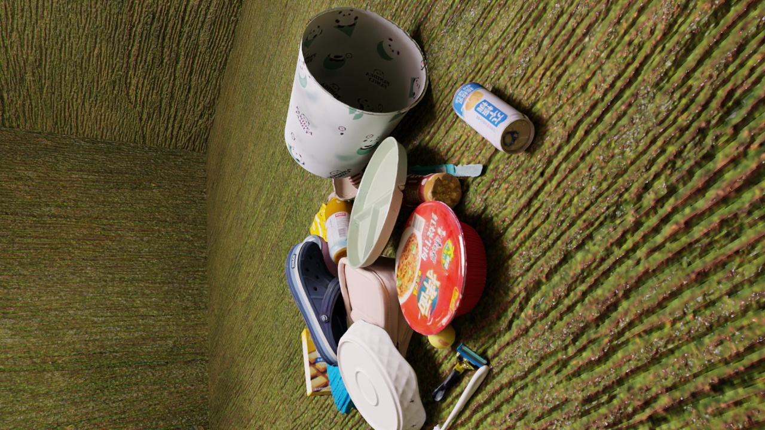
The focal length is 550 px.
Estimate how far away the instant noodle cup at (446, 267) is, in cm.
79.6
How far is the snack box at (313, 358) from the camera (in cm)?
116.7
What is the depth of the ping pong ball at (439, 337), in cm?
80.8
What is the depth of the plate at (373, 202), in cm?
92.0
